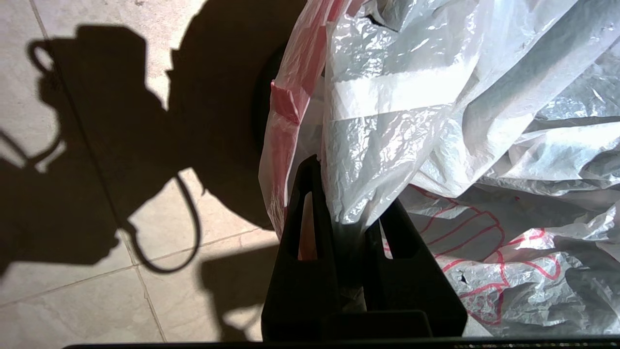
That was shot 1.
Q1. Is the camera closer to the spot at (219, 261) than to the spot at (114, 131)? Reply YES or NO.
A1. NO

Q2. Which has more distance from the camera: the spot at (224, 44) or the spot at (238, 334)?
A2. the spot at (238, 334)

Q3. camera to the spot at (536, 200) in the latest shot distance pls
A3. 21.9 cm

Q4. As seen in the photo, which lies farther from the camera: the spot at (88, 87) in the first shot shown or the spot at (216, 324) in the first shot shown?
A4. the spot at (216, 324) in the first shot shown

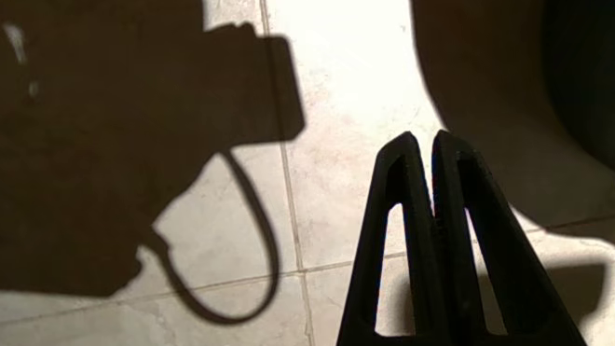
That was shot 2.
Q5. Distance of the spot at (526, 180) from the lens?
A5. 37.3 cm

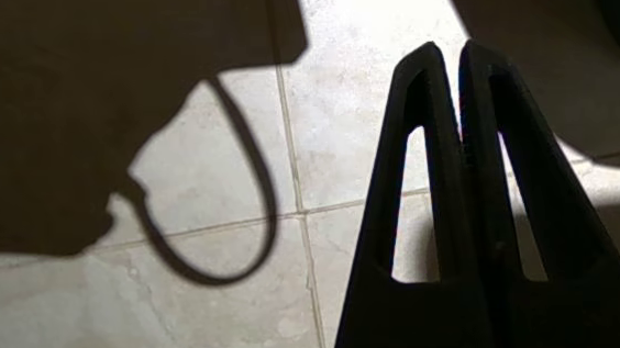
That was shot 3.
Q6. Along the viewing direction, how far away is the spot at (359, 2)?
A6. 34.1 cm

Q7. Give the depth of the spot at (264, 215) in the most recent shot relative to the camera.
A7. 38.0 cm

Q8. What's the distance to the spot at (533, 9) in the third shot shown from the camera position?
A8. 34.7 cm

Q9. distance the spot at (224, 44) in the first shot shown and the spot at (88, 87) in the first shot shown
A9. 13.5 cm

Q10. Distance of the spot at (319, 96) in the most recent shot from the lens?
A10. 35.7 cm

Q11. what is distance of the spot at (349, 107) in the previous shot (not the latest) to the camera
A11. 35.4 cm

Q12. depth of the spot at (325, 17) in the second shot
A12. 33.9 cm

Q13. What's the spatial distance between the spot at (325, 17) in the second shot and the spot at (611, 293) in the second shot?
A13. 27.1 cm

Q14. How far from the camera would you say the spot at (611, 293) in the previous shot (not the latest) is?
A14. 40.3 cm

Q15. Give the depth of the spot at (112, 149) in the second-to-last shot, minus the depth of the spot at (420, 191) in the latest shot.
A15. -5.7 cm

